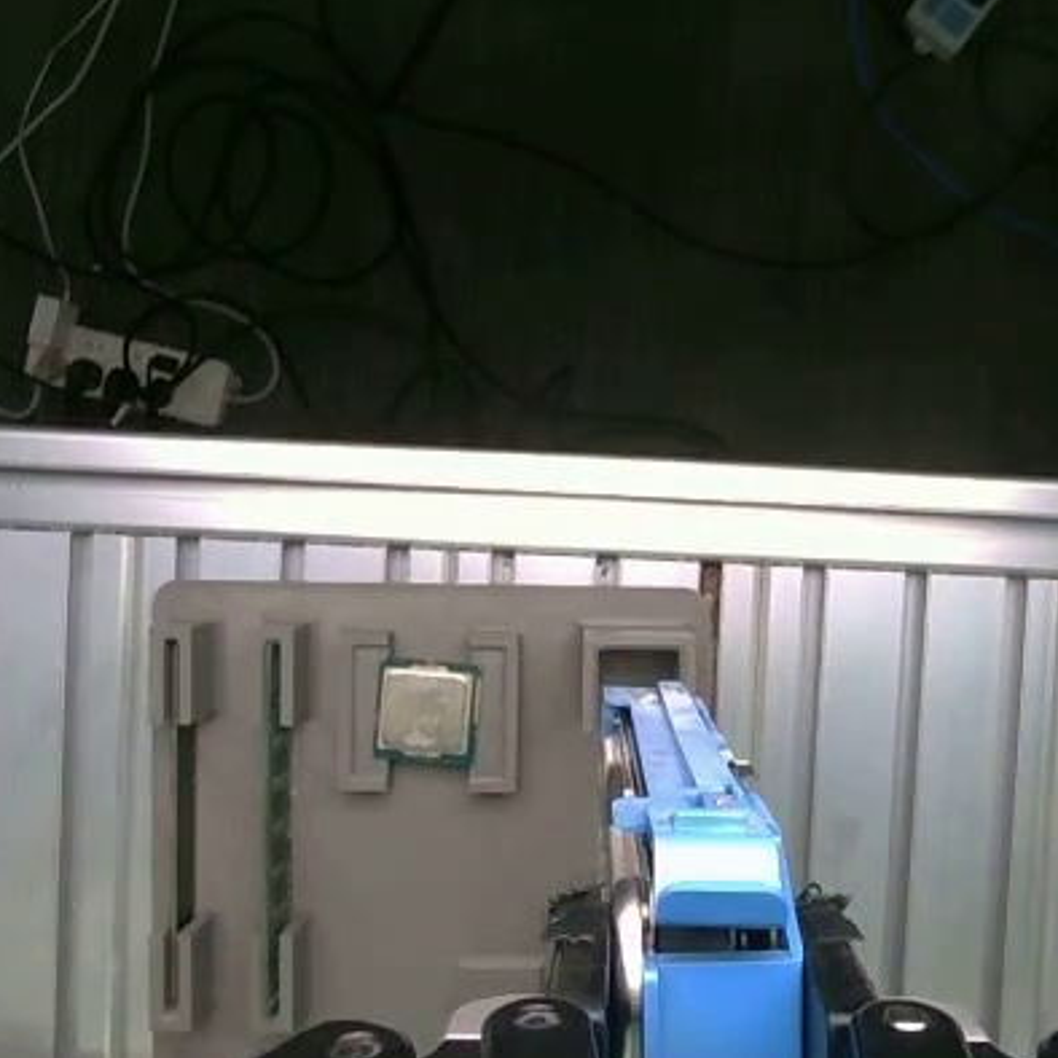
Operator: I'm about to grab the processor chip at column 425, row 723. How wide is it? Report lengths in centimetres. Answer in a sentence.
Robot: Width-wise, the processor chip at column 425, row 723 comes in at 3.5 cm.
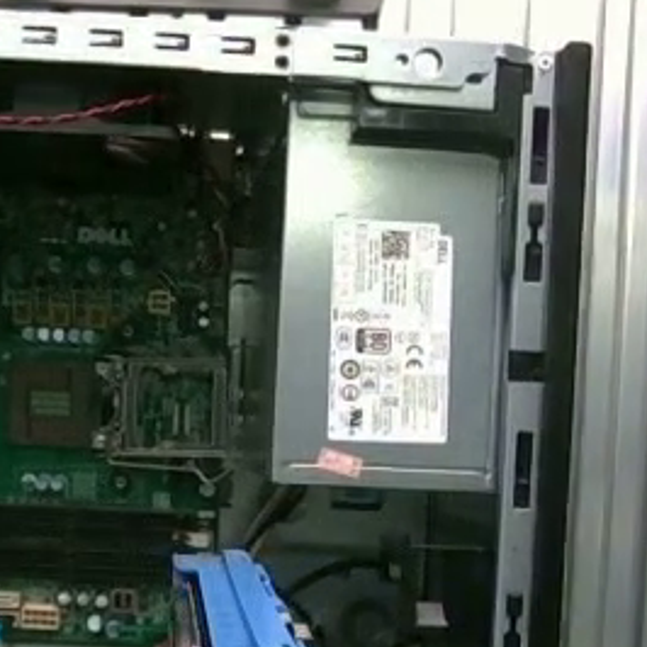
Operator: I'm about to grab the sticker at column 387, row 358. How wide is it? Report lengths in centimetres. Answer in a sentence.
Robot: Width-wise, the sticker at column 387, row 358 comes in at 4.1 cm.
